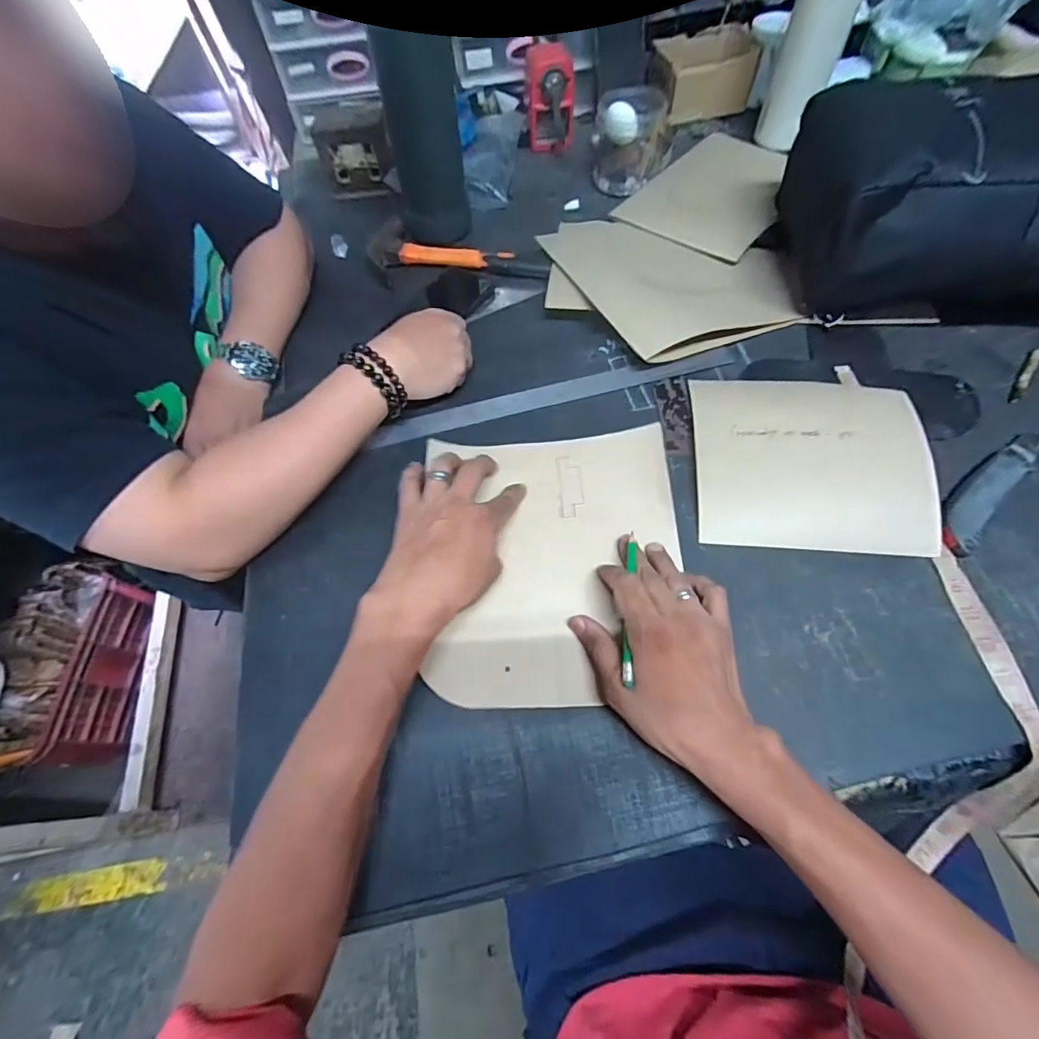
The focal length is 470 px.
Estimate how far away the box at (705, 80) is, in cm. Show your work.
Edge pixels: (649, 68), (757, 68)
Actual size: about 18.2 cm
Size in pixels = 757 - 649 = 108 px
Distance = focal length * actual size / size in pixels = 470 * 18.2 / 108 = 79.2 cm
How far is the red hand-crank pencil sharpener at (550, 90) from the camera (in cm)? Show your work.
Edge pixels: (550, 42), (550, 152)
Actual size: about 17.6 cm
Size in pixels = 152 - 42 = 110 px
Distance = focal length * actual size / size in pixels = 470 * 17.6 / 110 = 75.2 cm
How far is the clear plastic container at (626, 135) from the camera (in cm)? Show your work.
Edge pixels: (630, 86), (630, 195)
Actual size: about 16.3 cm
Size in pixels = 195 - 86 = 109 px
Distance = focal length * actual size / size in pixels = 470 * 16.3 / 109 = 70.3 cm
